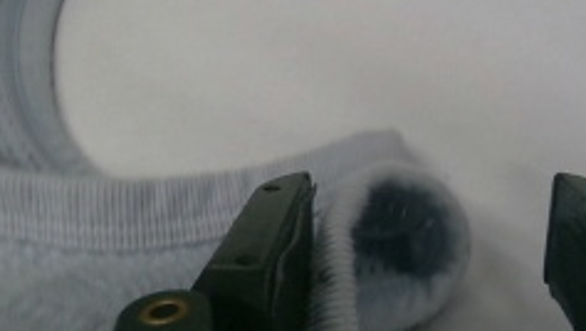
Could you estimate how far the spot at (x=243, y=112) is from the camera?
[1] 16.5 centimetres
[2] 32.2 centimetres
1
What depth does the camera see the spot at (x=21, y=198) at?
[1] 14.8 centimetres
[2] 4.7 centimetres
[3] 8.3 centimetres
1
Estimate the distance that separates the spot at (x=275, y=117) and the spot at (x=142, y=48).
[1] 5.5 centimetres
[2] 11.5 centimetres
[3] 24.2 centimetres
1
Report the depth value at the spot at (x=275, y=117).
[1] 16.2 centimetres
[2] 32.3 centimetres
1
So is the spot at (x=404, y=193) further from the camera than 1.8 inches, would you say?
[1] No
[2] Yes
2
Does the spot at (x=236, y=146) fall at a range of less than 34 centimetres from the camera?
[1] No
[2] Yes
2
